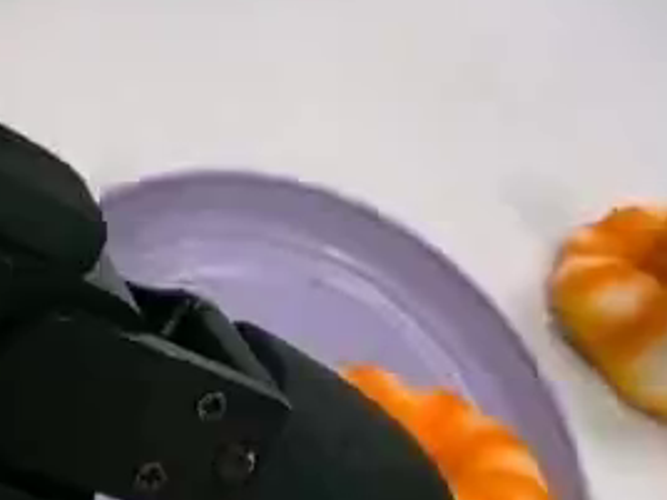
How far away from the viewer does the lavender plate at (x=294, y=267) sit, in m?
Approximately 0.356 m.
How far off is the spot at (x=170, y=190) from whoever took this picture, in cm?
Maybe 33.4 cm.
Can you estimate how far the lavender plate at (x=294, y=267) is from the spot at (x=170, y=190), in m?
They're about 0.054 m apart.
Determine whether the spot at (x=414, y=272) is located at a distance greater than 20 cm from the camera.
Yep
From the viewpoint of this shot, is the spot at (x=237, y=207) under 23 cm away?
Nope
